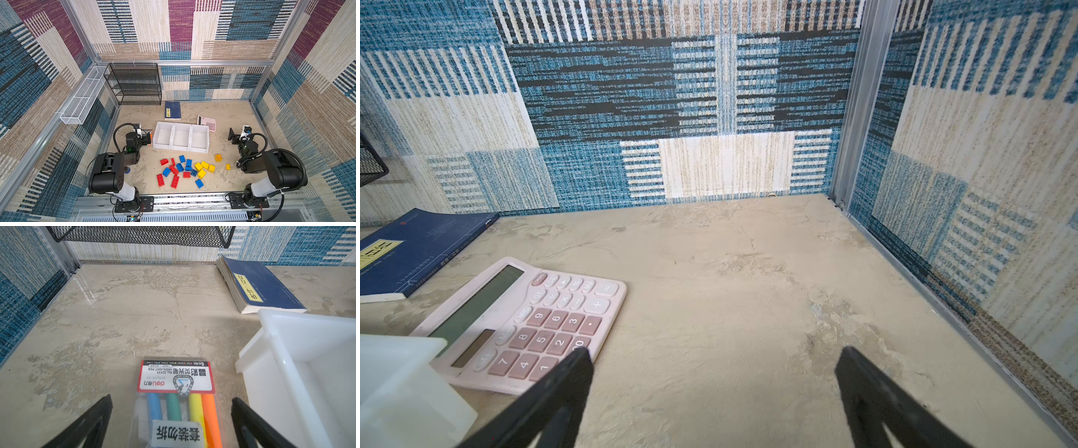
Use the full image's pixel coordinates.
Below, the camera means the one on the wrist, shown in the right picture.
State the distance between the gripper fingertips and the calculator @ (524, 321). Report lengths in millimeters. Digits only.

233

